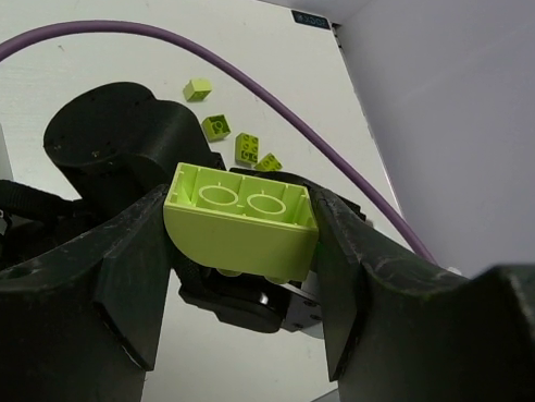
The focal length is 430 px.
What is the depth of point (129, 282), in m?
0.088
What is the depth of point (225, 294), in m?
0.219
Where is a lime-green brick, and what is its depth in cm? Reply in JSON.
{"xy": [236, 223], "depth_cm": 12.4}
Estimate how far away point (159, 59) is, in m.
0.668
